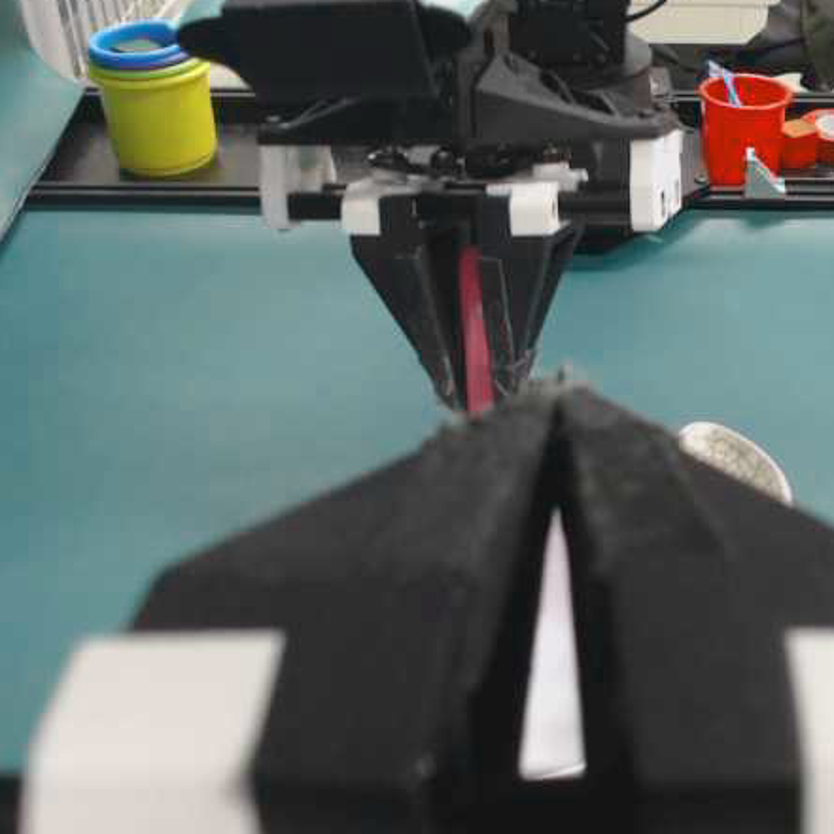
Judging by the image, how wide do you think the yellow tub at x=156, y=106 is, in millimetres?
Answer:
about 70 millimetres
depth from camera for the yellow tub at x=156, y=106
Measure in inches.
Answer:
about 31 inches
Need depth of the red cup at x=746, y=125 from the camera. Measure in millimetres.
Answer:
about 815 millimetres
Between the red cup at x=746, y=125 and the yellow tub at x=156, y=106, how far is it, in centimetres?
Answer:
about 39 centimetres
